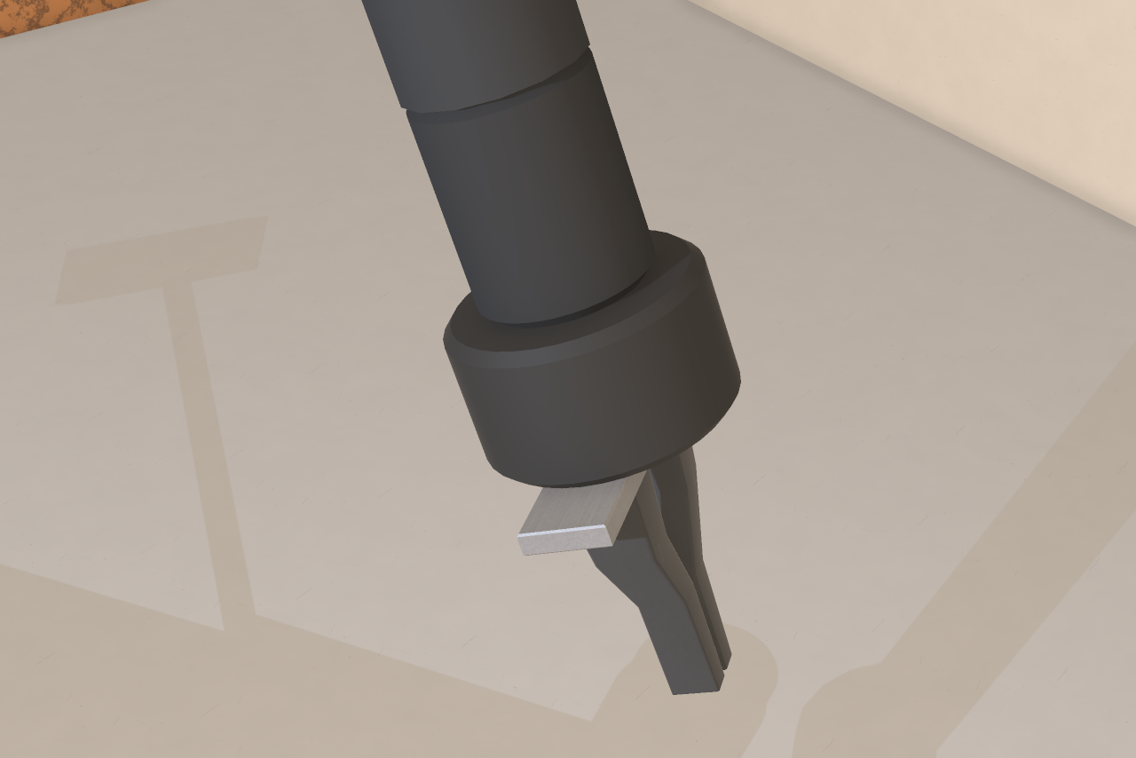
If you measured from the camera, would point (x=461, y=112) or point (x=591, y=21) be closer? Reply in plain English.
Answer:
When point (x=461, y=112) and point (x=591, y=21) are compared by distance to the camera, the closer is point (x=461, y=112).
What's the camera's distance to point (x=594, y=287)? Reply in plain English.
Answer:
The distance from the camera to point (x=594, y=287) is 447 millimeters.
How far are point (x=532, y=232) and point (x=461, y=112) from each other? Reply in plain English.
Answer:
The Euclidean distance from point (x=532, y=232) to point (x=461, y=112) measures 31 millimeters.
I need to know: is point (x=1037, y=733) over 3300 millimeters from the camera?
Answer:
no
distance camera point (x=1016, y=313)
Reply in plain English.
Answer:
The distance from the camera to point (x=1016, y=313) is 3146 millimeters.
